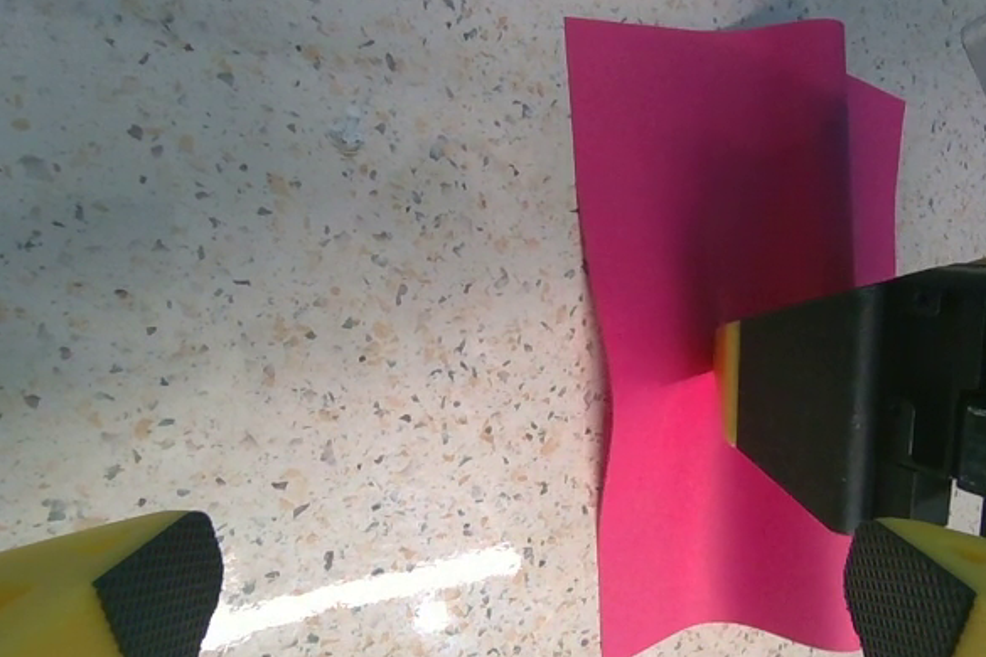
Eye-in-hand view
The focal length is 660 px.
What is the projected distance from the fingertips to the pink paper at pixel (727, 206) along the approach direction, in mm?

135 millimeters or so.

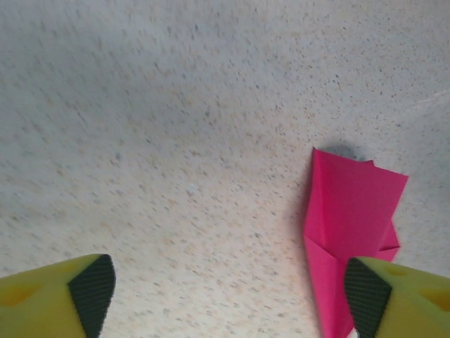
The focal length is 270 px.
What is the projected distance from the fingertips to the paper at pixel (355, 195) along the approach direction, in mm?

145 millimeters or so.

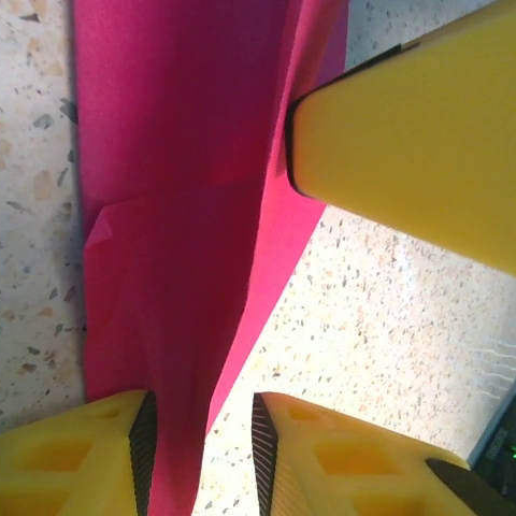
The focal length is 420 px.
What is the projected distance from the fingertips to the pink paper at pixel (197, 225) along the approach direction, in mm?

17 millimeters or so.

